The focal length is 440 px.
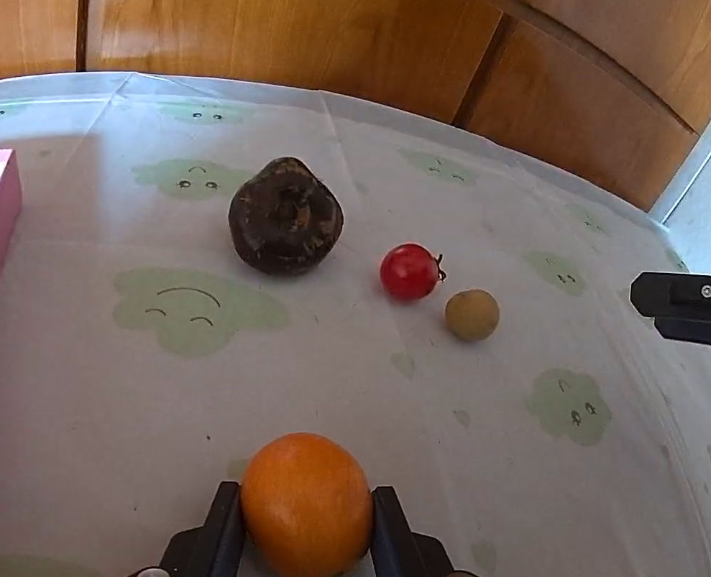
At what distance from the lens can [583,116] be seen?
0.465 metres

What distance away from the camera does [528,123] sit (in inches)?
18.41

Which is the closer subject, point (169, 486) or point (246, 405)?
point (169, 486)

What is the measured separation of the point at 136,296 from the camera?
15.2 cm

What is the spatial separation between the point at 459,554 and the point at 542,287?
187 mm

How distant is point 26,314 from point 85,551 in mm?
91

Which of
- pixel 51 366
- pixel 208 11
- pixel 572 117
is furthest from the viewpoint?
pixel 572 117

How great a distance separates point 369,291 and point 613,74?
46.9 cm

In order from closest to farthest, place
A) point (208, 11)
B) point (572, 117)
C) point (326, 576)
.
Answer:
point (326, 576) < point (208, 11) < point (572, 117)

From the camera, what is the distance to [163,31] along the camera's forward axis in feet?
1.073

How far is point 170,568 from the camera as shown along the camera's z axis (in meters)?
0.068

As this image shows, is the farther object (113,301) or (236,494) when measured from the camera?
(113,301)

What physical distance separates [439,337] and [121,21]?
380mm

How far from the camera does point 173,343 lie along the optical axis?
0.143m

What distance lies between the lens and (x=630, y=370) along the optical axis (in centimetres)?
24.1

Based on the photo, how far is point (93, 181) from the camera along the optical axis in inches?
7.68

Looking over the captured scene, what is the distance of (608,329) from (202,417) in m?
0.259

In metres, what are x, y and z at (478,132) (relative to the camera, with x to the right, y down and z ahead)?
(0.141, -0.182, 0.471)

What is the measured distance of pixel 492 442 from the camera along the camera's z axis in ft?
0.523

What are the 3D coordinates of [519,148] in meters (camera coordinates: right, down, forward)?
(0.198, -0.176, 0.492)

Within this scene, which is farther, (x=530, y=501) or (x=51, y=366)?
(x=530, y=501)

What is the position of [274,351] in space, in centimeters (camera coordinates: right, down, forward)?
(-2.9, 2.2, 15.5)

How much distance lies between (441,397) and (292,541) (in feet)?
0.311
